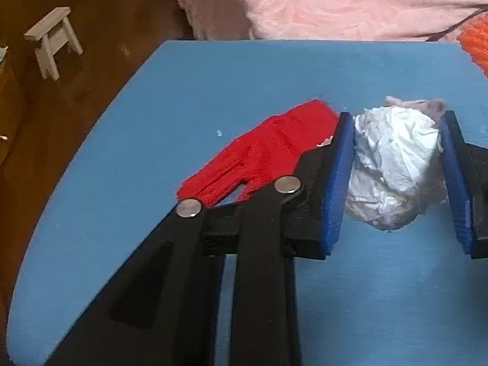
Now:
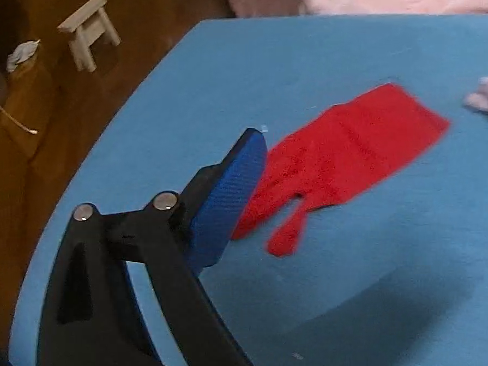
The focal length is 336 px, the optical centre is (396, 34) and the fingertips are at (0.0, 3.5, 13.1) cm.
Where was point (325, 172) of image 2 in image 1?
[264, 165]
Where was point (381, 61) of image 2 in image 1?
[312, 81]
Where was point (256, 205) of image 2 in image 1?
[213, 188]
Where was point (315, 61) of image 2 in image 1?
[259, 81]
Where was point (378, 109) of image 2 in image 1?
[306, 120]
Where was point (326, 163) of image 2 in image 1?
[265, 158]
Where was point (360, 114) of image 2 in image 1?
[291, 123]
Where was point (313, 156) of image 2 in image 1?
[256, 153]
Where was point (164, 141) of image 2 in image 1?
[139, 145]
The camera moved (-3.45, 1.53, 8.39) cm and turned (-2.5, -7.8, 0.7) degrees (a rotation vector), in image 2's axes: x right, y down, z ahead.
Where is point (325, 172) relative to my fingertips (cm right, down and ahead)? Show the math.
In image 1: (264, 165)
Lens distortion: too large to triangulate
Depth ≈ 23.1 cm
Right of the camera ≈ -5.2 cm
Down from the camera ≈ 10.3 cm
From the fingertips = (right, down, depth) - fingertips = (-5.2, 10.3, 23.1) - (0.0, 3.5, 13.1) = (-5.2, 6.8, 10.0) cm
Between the fingers? no
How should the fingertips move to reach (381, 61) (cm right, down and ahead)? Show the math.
In image 1: (312, 81)
Lens distortion: too large to triangulate
Depth ≈ 36.7 cm
Right of the camera = (x - centre x) × depth / focal length = (381 - 396) × 36.7 / 336 = -1.6 cm
Down from the camera = (y - centre y) × depth / focal length = (61 - 34) × 36.7 / 336 = 2.9 cm
From the fingertips = (right, down, depth) - fingertips = (-1.6, 2.9, 36.7) - (0.0, 3.5, 13.1) = (-1.6, -0.6, 23.6) cm
Between the fingers? no
